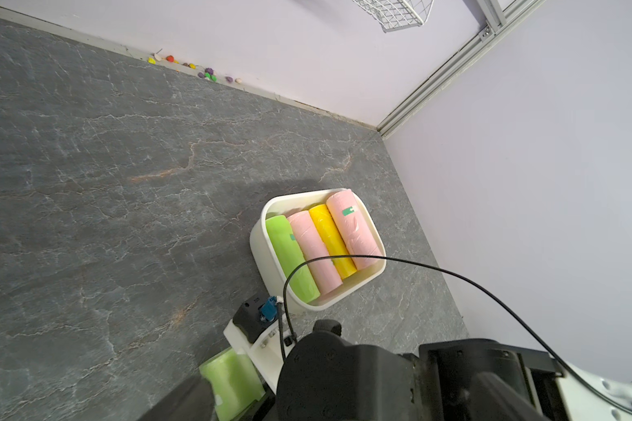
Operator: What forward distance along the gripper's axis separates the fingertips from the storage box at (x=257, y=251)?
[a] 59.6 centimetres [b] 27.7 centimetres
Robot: b
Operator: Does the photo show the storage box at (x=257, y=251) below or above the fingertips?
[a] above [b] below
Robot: a
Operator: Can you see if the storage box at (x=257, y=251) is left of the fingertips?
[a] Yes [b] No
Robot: a
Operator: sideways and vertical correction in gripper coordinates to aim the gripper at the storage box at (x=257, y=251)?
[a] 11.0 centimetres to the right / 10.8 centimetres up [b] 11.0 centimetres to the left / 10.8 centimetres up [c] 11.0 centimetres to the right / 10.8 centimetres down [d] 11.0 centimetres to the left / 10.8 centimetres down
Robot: d
